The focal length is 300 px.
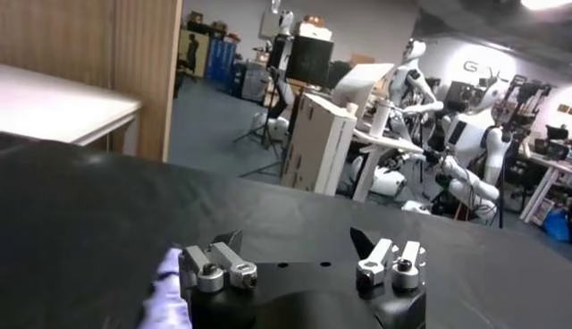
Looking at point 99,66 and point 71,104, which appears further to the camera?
point 99,66

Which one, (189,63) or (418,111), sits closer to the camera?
(418,111)

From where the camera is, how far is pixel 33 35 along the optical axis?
120.0cm

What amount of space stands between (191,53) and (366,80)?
17.921ft

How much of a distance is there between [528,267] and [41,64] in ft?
5.891

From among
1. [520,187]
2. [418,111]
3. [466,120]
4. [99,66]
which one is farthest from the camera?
[520,187]

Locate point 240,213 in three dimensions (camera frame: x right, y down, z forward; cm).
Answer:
(-8.0, 8.4, 52.0)

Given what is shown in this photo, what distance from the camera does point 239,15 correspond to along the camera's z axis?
668.0cm

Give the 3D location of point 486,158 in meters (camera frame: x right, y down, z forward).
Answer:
(1.268, -0.044, 1.840)

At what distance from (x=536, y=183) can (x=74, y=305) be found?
185.72 inches

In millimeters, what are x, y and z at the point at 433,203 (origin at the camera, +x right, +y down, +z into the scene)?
(1183, 303, 2351)

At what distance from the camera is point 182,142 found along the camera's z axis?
3.135m

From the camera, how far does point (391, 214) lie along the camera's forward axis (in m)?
0.682

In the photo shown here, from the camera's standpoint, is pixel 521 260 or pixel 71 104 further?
pixel 71 104

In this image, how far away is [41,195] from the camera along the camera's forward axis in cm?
42.5

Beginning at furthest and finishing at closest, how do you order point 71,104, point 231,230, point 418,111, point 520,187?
point 520,187 → point 418,111 → point 71,104 → point 231,230

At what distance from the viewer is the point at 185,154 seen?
287.6 centimetres

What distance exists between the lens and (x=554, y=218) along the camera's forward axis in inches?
124.10

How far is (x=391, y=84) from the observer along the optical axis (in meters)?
2.961

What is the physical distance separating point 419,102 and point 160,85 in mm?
2647

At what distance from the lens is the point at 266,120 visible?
376.9 cm

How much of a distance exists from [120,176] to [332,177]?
1061 millimetres

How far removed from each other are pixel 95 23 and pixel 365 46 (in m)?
6.588
